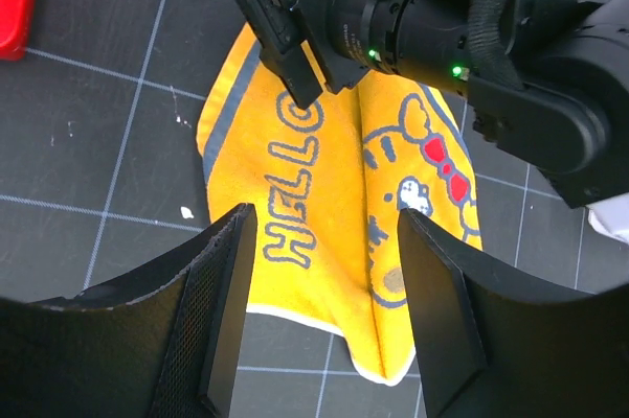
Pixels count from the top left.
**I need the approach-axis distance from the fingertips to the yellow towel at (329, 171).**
159 mm.

